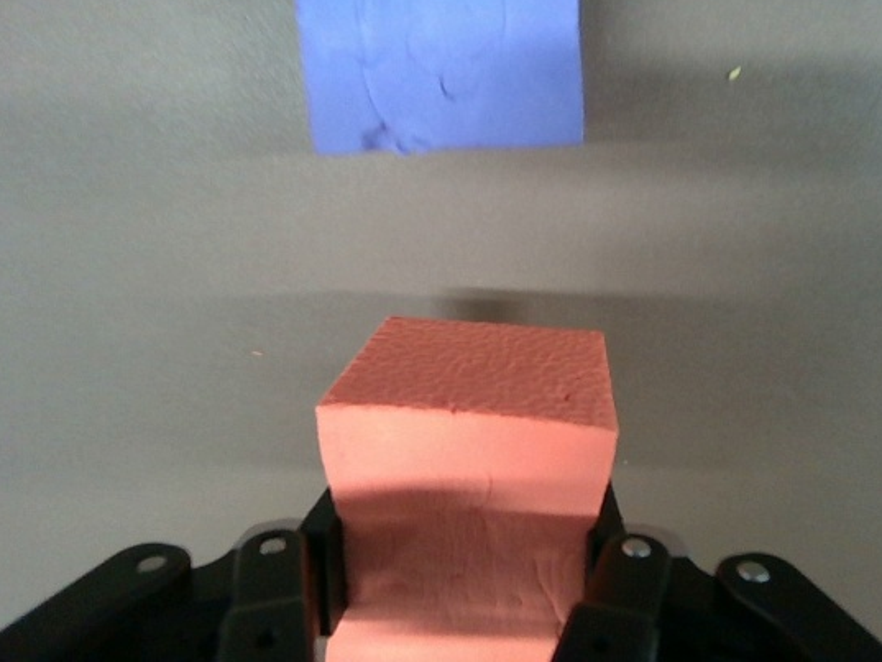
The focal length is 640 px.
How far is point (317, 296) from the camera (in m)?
0.218
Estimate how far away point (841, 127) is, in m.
0.193
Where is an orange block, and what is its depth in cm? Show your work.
Position in the image: (467, 432)
Edges: (332, 490), (603, 490)
Span in the image = 603 - 332 = 271 px
Physical span ≈ 5.3 cm
Distance from the camera = focal length · physical span / span in the image = 640 · 5.3 / 271 = 12.5 cm
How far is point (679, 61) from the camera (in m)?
0.190
